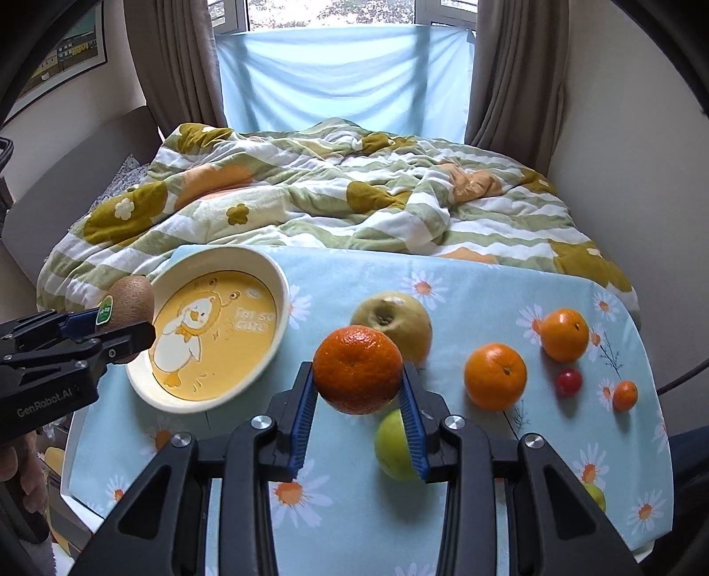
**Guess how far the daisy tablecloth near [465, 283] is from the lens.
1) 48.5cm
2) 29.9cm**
2) 29.9cm

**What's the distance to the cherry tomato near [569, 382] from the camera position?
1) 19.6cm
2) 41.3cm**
1) 19.6cm

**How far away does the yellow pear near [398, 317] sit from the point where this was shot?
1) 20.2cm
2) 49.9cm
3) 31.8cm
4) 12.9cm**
1) 20.2cm

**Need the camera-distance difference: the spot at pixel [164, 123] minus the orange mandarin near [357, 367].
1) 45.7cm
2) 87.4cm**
2) 87.4cm

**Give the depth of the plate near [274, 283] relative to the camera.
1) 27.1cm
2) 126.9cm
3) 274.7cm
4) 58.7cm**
1) 27.1cm

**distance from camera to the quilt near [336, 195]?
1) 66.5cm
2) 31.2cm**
1) 66.5cm

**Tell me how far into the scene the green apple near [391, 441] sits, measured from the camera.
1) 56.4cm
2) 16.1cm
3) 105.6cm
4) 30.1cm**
2) 16.1cm

